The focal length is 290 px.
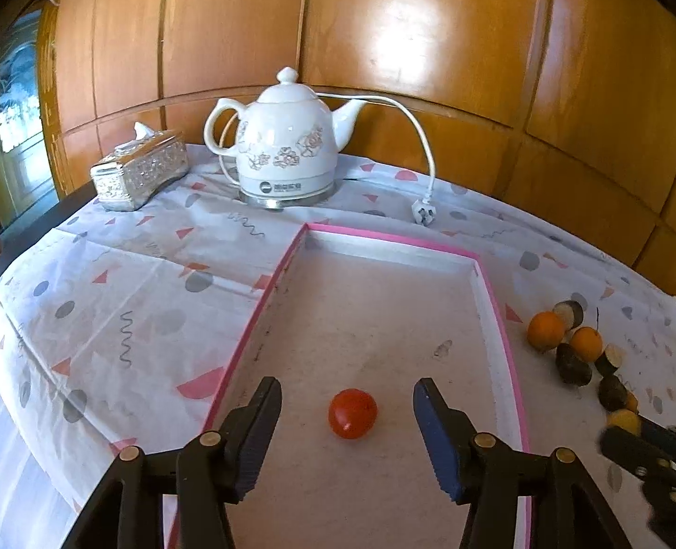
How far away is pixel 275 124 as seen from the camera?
1.070ft

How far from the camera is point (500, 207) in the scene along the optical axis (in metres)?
0.432

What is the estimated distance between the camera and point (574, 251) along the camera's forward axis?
0.402 meters

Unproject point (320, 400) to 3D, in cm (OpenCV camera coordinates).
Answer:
(-1.2, 8.2, 17.5)

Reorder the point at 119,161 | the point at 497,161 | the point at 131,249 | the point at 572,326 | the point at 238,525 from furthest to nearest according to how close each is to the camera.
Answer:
the point at 497,161 → the point at 119,161 → the point at 131,249 → the point at 572,326 → the point at 238,525

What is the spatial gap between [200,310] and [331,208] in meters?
0.230

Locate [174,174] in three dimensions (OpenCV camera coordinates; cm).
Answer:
(-31.1, -19.8, 46.4)

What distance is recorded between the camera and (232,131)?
0.506 m

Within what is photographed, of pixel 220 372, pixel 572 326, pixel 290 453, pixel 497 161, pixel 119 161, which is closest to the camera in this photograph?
pixel 290 453

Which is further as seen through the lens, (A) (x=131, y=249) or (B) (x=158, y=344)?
(A) (x=131, y=249)

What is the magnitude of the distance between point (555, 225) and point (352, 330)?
18.38 inches

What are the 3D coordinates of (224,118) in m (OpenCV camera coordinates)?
(-0.239, -0.337, 0.513)

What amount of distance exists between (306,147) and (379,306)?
228mm

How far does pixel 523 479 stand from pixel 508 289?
0.283 meters

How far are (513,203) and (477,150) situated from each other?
116 mm

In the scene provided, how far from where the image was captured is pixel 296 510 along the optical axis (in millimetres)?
117

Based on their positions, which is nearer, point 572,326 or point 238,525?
point 238,525

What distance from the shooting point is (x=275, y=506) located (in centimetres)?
11.8

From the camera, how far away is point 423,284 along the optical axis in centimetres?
27.3

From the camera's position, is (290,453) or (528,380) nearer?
(290,453)

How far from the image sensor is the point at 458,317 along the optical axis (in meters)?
0.243

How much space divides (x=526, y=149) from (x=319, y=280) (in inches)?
16.44

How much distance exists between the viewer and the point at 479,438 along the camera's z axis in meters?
0.068
